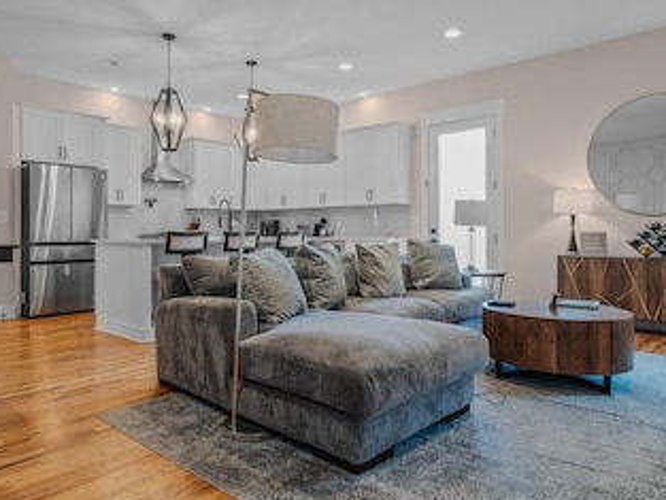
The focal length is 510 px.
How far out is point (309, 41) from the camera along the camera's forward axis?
4.93 meters

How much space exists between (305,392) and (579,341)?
1.77m

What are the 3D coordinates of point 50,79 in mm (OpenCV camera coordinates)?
(-3561, -2138, 6046)

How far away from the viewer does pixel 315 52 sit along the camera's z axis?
206 inches

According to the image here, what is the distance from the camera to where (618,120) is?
16.9ft

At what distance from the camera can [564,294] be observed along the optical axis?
5104 millimetres

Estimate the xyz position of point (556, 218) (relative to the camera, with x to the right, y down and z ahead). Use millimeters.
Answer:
(2299, -350, 5520)

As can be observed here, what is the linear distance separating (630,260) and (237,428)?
3.93m

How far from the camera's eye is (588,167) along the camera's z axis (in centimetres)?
531

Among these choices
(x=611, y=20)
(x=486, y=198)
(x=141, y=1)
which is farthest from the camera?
(x=486, y=198)

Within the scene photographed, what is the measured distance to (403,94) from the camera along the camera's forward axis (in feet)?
22.0

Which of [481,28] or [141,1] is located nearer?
[141,1]

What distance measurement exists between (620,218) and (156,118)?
15.3 feet

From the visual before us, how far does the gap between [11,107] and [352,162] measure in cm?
417

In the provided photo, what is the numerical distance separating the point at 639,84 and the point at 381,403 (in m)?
4.62

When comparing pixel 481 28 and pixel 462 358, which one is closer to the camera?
pixel 462 358

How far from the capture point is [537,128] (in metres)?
5.61

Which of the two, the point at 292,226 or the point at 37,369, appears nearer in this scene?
the point at 37,369

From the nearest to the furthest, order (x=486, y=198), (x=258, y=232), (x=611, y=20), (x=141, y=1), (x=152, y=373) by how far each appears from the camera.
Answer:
1. (x=152, y=373)
2. (x=141, y=1)
3. (x=611, y=20)
4. (x=486, y=198)
5. (x=258, y=232)

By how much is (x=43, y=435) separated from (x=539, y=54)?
559 centimetres

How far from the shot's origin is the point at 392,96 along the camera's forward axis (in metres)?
6.83

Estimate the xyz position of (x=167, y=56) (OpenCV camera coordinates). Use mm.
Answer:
(-1797, -2080, 5258)

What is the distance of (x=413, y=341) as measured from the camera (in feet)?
7.53
